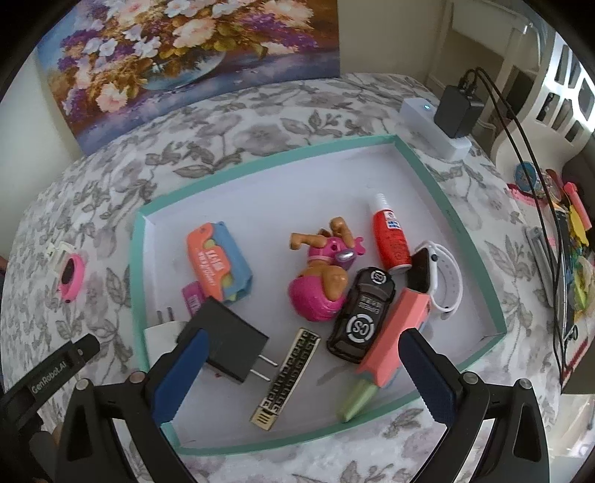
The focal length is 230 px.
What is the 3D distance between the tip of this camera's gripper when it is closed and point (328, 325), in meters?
0.047

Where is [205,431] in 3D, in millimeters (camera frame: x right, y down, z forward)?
(-81, 143, 141)

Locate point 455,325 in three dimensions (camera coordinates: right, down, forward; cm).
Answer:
(13.6, 5.6, 16.3)

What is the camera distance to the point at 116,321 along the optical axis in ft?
0.588

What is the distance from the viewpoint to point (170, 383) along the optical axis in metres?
0.066

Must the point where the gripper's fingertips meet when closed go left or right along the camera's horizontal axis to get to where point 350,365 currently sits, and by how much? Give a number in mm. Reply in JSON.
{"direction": "right", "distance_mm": 36}

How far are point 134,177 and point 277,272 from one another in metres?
0.270

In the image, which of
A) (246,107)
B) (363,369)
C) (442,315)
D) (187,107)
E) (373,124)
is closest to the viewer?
(363,369)

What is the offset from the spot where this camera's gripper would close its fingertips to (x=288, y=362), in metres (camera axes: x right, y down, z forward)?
(-0.010, 0.031, 0.014)

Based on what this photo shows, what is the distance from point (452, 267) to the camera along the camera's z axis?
0.164 metres

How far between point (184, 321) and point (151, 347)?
1.42 inches

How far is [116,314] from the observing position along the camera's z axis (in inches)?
7.16

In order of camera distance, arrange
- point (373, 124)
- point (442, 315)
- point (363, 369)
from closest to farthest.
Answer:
point (363, 369) → point (442, 315) → point (373, 124)

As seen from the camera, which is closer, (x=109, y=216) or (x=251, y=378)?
(x=251, y=378)

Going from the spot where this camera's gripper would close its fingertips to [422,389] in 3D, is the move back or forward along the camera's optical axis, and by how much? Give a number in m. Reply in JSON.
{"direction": "back", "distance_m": 0.054}

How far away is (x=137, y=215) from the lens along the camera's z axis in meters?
0.187

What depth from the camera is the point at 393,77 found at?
334 millimetres

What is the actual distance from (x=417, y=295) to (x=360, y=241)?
0.065m

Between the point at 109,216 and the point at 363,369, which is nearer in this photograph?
the point at 363,369

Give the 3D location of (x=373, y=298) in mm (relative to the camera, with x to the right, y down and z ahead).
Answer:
(49, 25, 148)

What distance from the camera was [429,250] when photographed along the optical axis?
15.3 centimetres

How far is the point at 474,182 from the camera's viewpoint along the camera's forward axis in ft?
0.734

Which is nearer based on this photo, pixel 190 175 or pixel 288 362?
pixel 288 362

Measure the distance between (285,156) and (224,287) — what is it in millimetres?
134

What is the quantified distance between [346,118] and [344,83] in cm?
13.7

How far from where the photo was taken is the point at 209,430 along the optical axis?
0.464ft

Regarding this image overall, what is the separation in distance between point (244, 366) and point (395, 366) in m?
0.096
